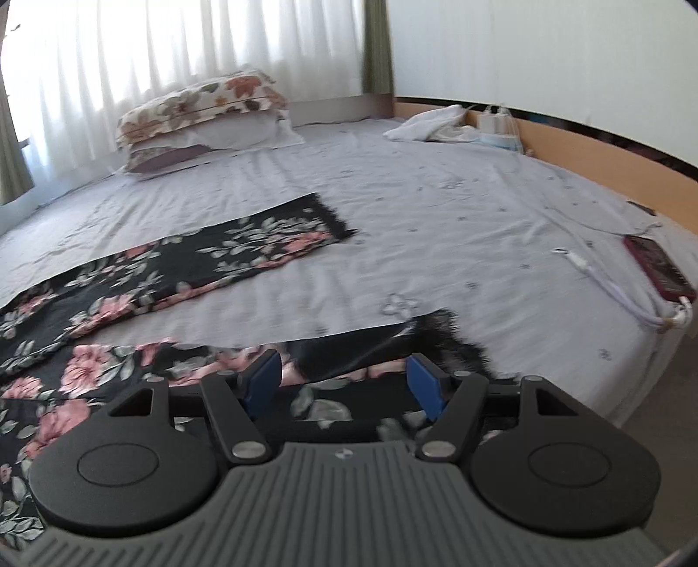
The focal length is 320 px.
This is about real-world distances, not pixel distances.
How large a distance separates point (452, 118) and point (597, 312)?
958 mm

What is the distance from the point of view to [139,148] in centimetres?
100.9

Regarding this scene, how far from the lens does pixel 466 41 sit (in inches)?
35.19

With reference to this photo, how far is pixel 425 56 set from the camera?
1145 mm

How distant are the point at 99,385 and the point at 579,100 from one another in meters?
1.088

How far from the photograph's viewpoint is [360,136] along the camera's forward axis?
1156 mm

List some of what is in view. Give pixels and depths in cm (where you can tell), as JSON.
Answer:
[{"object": "frayed hem", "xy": [332, 218], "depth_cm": 52.2}, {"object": "pale grey sheet", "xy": [436, 210], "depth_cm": 50.8}, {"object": "red phone", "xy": [659, 266]}, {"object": "white cable", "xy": [611, 288]}]

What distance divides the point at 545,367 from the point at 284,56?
1763 mm

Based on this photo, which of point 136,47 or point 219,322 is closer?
point 219,322

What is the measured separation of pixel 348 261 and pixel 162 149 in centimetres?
106.5

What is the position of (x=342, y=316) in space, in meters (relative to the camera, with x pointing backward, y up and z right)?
(-0.319, -0.039, -0.003)

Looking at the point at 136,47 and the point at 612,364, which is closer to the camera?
the point at 612,364

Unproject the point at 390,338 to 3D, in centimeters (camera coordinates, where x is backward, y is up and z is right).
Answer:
(-26.5, -5.1, 3.8)

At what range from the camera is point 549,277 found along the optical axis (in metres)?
0.322

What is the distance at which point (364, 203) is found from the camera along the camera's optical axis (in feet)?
1.853

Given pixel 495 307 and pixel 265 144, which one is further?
pixel 265 144

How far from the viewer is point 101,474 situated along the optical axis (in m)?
0.038

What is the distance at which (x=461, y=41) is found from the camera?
911mm
